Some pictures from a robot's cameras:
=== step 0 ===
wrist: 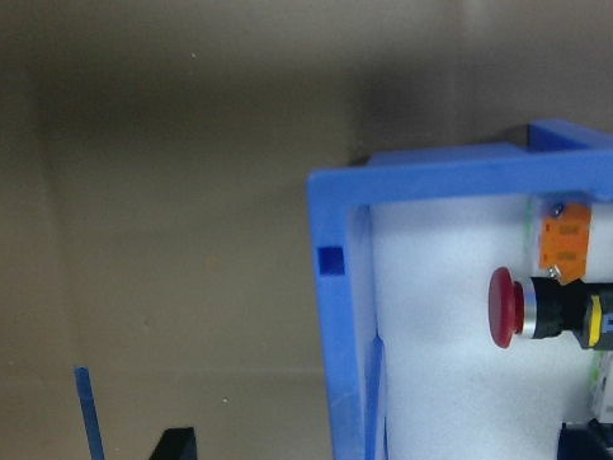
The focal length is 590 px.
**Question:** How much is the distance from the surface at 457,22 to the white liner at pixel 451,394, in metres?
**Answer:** 0.182 meters

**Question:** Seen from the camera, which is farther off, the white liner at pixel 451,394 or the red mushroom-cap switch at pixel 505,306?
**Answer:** the white liner

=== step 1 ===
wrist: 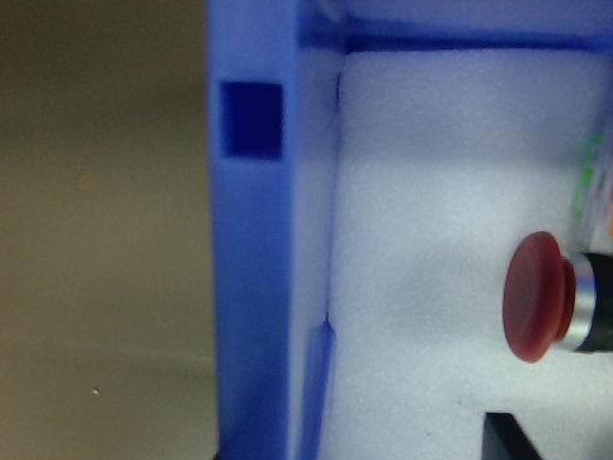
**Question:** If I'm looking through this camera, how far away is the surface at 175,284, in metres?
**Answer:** 0.234 meters

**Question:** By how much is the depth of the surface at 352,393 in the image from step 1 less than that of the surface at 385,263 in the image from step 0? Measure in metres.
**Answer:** 0.077 meters

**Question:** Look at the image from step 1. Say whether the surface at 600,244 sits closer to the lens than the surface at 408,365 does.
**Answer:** yep

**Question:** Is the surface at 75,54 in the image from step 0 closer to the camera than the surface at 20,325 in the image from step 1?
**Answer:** nope

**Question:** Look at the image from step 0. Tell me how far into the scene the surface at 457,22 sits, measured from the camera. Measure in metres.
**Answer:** 0.280 meters

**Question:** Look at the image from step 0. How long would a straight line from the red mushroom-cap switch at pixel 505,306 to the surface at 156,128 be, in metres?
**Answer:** 0.196 meters

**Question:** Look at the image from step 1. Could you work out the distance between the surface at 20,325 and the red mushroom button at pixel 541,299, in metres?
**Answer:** 0.204 meters

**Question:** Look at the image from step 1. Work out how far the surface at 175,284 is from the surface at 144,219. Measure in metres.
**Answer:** 0.028 meters

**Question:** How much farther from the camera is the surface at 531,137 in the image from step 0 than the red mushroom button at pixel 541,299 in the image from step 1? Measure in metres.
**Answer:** 0.121 meters

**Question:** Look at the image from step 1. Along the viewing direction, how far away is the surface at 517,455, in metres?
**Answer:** 0.120 meters

